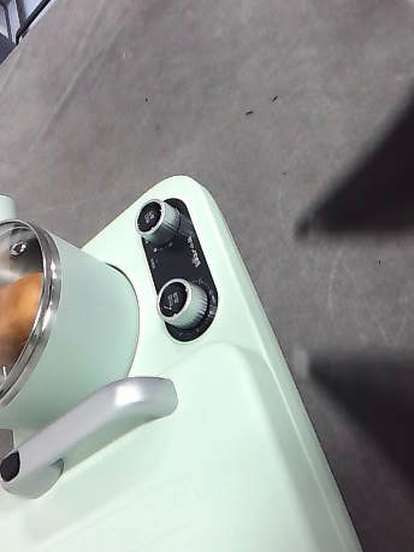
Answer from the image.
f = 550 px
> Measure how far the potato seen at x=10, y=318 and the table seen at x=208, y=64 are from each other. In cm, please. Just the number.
34.5
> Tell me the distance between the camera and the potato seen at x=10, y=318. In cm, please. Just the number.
39.3
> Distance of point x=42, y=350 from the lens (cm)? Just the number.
35.6
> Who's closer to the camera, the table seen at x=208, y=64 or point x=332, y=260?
point x=332, y=260
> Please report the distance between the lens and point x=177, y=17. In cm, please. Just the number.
64.9
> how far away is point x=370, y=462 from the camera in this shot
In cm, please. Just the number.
34.0
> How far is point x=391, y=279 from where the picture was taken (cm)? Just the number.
37.4
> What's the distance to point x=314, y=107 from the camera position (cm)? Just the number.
47.1
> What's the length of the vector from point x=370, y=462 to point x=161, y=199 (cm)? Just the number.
25.5
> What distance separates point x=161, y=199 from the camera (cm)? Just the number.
45.8
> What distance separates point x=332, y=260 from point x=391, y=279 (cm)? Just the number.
4.7
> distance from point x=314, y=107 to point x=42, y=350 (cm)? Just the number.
29.8
